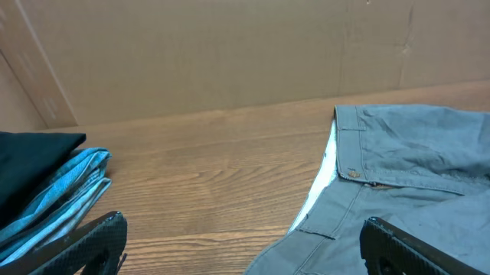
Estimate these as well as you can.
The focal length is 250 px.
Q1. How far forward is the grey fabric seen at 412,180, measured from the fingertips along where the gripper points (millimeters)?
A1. 198 mm

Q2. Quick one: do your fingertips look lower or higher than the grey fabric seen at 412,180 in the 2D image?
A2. lower

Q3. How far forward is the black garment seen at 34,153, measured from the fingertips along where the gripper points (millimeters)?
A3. 211 mm

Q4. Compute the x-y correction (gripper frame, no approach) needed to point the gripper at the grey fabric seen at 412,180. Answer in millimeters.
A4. 221 mm right, 122 mm down

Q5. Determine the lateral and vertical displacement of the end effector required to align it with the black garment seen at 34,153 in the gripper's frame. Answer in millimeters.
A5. 278 mm left, 88 mm down

